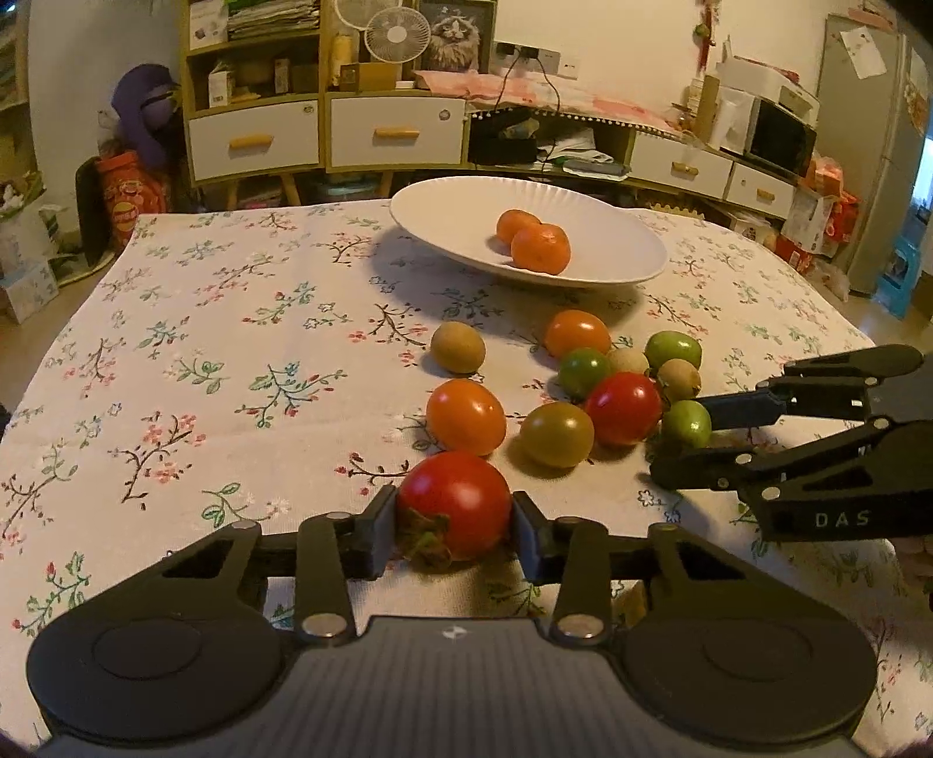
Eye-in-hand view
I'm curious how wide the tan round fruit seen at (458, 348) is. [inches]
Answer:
The tan round fruit seen at (458, 348): about 1.2 inches.
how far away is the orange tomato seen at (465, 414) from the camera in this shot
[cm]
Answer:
About 17.6 centimetres from the camera.
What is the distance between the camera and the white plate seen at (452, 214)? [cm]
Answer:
I'd estimate 33.7 centimetres.
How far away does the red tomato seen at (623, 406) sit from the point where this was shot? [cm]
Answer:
Around 18.1 centimetres.
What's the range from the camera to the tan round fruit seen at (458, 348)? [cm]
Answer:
Around 21.7 centimetres.
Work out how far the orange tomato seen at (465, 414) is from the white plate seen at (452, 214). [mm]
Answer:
I'd say 226 millimetres.
